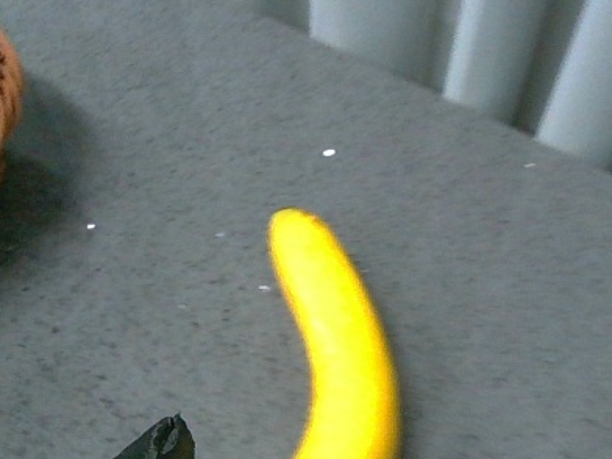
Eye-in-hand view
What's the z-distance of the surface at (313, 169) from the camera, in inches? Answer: 15.8 in
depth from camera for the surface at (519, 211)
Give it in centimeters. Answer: 37.5 cm
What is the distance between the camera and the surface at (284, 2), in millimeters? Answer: 540 mm
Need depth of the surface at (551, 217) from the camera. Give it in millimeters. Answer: 372 mm
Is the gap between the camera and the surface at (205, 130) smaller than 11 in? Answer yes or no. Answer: no
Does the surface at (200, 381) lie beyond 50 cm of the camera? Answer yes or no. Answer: no
